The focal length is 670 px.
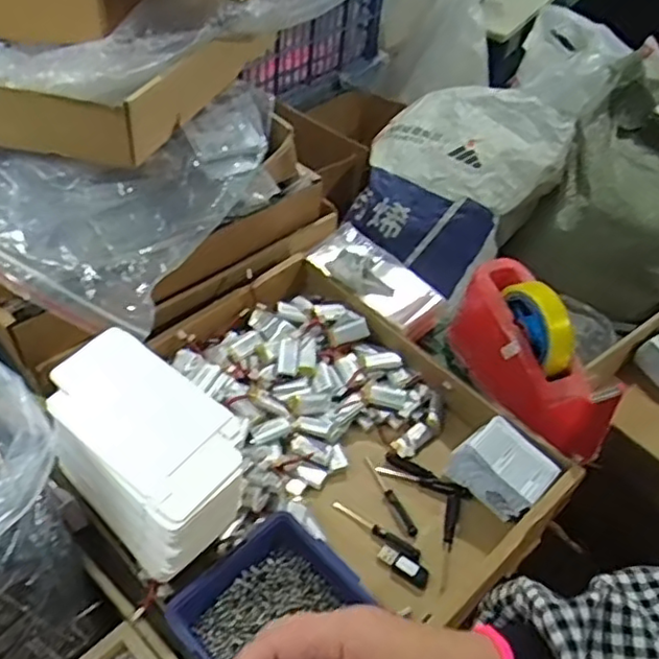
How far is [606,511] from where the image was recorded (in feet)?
3.003

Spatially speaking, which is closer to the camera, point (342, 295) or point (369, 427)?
point (369, 427)

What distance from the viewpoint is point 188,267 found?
0.788 metres

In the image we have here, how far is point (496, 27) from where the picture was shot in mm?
2190

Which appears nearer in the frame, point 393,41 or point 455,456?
point 455,456

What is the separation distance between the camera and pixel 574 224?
141.1 centimetres

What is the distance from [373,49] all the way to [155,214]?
58.64 inches

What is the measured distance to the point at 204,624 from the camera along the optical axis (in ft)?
1.638

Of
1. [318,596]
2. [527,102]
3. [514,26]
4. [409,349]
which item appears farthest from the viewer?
[514,26]

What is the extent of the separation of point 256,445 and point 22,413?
0.221m

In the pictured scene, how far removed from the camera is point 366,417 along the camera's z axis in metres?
0.667

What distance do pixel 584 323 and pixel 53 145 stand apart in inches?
42.53

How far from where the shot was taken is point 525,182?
1.335 meters

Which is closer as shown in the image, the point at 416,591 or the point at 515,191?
the point at 416,591

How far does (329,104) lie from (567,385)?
1353mm

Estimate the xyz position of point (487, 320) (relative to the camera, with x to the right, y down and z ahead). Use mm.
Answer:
(160, -9, 681)

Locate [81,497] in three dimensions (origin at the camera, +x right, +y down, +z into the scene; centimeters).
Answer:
(-20.8, 14.1, 55.9)

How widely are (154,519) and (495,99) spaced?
1.177m

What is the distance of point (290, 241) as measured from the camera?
0.783 m

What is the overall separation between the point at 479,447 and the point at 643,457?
0.308 metres

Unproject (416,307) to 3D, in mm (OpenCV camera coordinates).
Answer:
(100, -25, 775)

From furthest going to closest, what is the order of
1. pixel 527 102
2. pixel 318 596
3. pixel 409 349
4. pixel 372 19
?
pixel 372 19 → pixel 527 102 → pixel 409 349 → pixel 318 596

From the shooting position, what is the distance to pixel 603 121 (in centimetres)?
138.1
